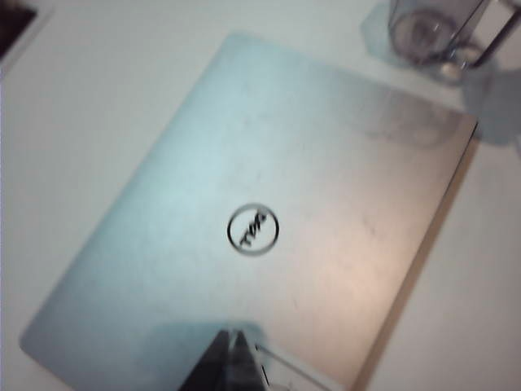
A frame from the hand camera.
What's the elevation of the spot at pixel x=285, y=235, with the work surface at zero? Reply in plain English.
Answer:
Measured up from the work surface, the spot at pixel x=285, y=235 is at 20 millimetres.
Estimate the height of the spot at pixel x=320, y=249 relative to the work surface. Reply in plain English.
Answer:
The spot at pixel x=320, y=249 is 20 millimetres above the work surface.
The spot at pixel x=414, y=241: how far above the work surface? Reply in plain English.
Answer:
Measured up from the work surface, the spot at pixel x=414, y=241 is at 19 millimetres.
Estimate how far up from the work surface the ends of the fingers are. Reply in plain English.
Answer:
The fingertips are 194 millimetres off the work surface.
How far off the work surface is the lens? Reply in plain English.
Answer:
The camera is 294 millimetres above the work surface.
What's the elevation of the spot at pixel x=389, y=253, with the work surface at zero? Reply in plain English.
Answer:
Relative to the work surface, the height of the spot at pixel x=389, y=253 is 19 millimetres.
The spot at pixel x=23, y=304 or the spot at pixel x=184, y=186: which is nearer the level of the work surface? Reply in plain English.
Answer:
Of the spot at pixel x=23, y=304 and the spot at pixel x=184, y=186, the spot at pixel x=23, y=304 is lower.
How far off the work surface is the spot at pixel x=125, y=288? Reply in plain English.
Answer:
Relative to the work surface, the height of the spot at pixel x=125, y=288 is 21 millimetres.
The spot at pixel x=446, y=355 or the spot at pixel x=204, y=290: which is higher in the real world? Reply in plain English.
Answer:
Of the spot at pixel x=446, y=355 and the spot at pixel x=204, y=290, the spot at pixel x=204, y=290 is higher.
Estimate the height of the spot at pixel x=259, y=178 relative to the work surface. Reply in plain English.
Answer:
The spot at pixel x=259, y=178 is 21 millimetres above the work surface.
